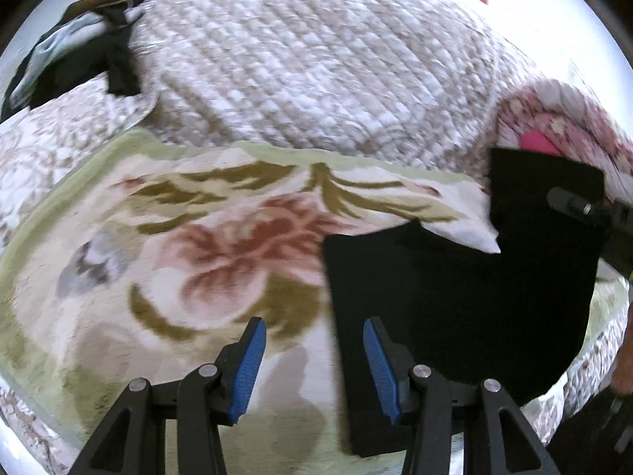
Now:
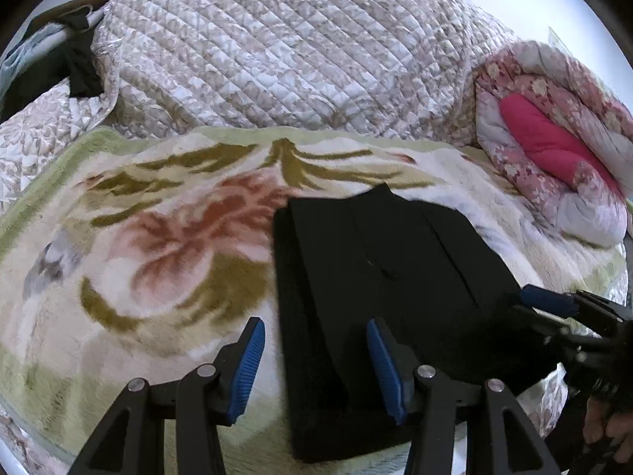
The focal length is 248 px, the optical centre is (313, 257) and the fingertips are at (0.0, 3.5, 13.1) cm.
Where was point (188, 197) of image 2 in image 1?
[233, 213]
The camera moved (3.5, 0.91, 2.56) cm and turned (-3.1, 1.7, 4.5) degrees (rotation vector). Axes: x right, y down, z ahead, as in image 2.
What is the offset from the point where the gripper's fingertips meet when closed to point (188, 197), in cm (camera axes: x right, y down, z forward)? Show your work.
Same point in image 1: (233, 213)
Lens distortion: too large to triangulate
Estimated depth ≈ 25.9 cm
Right of the camera ≈ -14.6 cm
Down from the camera ≈ -7.1 cm
From the fingertips = (right, down, depth) − fingertips = (-14.6, -7.1, 25.9) − (0.0, 3.5, 13.1) = (-14.6, -10.6, 12.8) cm
If I closed now, would that point be between the fingertips? no
